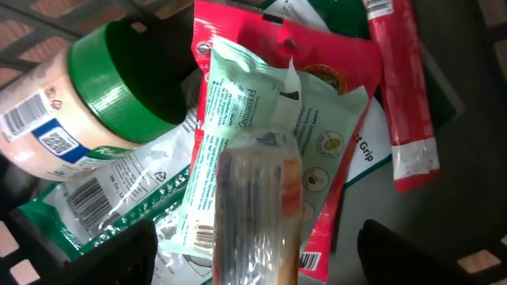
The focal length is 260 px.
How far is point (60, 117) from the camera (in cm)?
12.4
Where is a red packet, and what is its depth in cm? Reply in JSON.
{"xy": [337, 63], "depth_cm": 15.2}
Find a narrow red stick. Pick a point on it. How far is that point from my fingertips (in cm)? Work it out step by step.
Where the fingertips would meet: at (253, 233), depth ≈ 9.5 cm
Narrow red stick: at (404, 87), depth ≈ 16.1 cm
Forward = object depth − fingertip depth = 16.1 − 9.5 = 6.6 cm
Right of the fingertips ≈ 9.5 cm
Down from the fingertips ≈ -6.9 cm
Total distance = √(forward² + right² + down²) = √(6.6² + 9.5² + (-6.9)²) = 13.5 cm
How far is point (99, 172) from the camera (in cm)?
19.2
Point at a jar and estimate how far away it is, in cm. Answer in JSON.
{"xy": [55, 119], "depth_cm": 12.4}
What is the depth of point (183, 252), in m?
0.150
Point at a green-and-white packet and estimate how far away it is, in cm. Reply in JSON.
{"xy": [103, 202], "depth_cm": 18.9}
